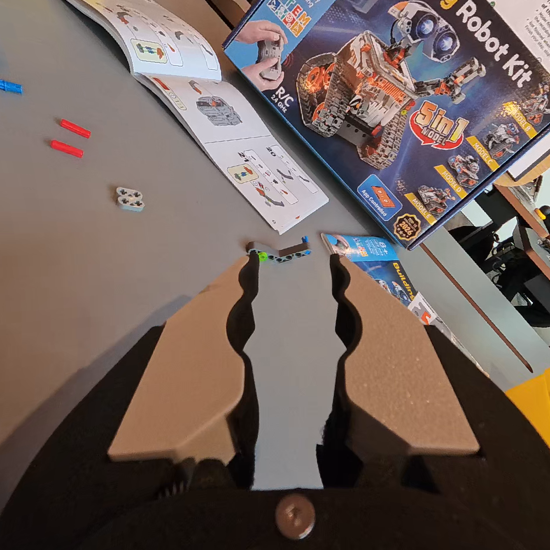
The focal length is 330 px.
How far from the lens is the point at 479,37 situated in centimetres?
33.3

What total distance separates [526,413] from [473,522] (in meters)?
0.38

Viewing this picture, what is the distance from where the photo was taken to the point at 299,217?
329 millimetres

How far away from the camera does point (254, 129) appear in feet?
1.22

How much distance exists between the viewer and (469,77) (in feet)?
1.12

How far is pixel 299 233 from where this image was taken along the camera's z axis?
0.32 metres

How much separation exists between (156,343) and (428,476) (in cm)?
7.0

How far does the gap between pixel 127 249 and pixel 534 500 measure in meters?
0.20

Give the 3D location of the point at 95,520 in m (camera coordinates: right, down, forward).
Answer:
(-0.029, 0.040, 0.055)

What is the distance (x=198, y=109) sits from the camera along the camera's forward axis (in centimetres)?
31.6

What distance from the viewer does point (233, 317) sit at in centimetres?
9.9

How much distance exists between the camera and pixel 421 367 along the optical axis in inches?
3.04

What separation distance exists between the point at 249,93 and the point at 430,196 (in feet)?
0.84

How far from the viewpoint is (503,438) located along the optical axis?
0.198 feet

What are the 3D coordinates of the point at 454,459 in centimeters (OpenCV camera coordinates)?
(3.4, 3.4, 5.8)

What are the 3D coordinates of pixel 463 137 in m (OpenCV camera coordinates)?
(0.208, -0.150, 0.351)

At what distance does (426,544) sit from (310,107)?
408 millimetres

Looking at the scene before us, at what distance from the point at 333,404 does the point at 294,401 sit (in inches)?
1.33
